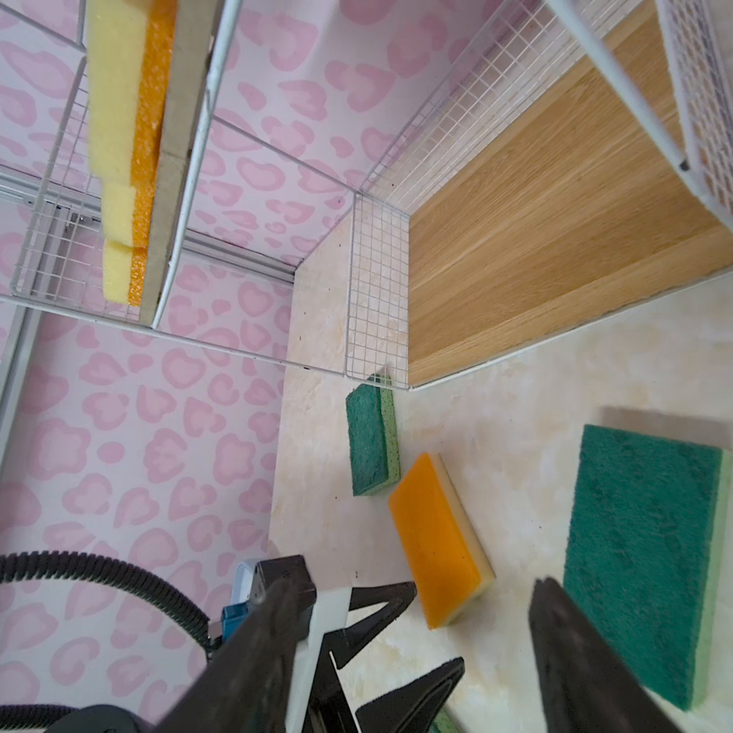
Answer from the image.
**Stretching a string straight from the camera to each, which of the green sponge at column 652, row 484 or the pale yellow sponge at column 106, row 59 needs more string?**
The green sponge

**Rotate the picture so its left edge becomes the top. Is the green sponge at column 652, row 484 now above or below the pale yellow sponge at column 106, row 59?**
Below

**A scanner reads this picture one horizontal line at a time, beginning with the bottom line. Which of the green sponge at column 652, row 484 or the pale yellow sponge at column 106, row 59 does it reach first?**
The green sponge

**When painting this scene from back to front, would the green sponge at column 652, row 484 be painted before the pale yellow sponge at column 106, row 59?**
Yes

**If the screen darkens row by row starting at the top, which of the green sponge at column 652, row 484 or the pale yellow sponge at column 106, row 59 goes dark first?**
The pale yellow sponge

